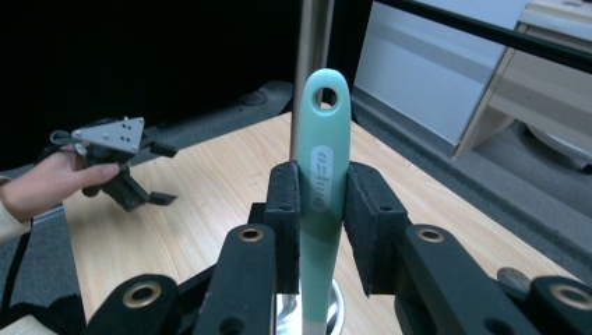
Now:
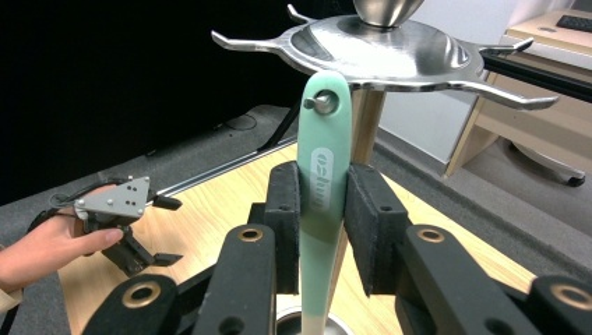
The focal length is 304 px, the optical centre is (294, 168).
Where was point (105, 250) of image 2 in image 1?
[104, 184]
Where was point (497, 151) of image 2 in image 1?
[511, 135]
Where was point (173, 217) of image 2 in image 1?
[173, 170]
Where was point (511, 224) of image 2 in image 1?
[518, 207]
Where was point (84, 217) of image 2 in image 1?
[83, 153]
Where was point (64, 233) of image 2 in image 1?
[66, 168]
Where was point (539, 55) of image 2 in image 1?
[561, 31]
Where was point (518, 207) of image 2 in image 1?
[527, 191]
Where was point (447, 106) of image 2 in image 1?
[459, 85]
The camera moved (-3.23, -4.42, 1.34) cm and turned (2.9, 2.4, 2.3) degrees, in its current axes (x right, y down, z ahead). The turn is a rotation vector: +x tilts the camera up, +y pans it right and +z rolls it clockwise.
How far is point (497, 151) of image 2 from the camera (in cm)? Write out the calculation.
Same point in image 1: (511, 135)
Lens distortion: small
With the camera's turn undone = (511, 135) rotated by (-2.9, -2.4, -2.3) degrees = (490, 143)
Parallax in y = 143 - 151 = -8 px, too small to triangulate
Depth by eye ≈ 175.0 cm
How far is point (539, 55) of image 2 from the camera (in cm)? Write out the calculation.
Same point in image 1: (561, 31)
Lens distortion: small
With the camera's turn undone = (561, 31) rotated by (-2.9, -2.4, -2.3) degrees = (529, 44)
Parallax in y = 44 - 55 = -11 px
Pixels from centre = 44 - 168 = -124 px
Depth = (focal length · move down - pixels from centre · move ahead) / parallax = (304 · (-4.42) - (-124) · 1.34) / (-11) = (-1343.68 - (-166.16)) / (-11) = -1177.52 / (-11) = 107.0 cm
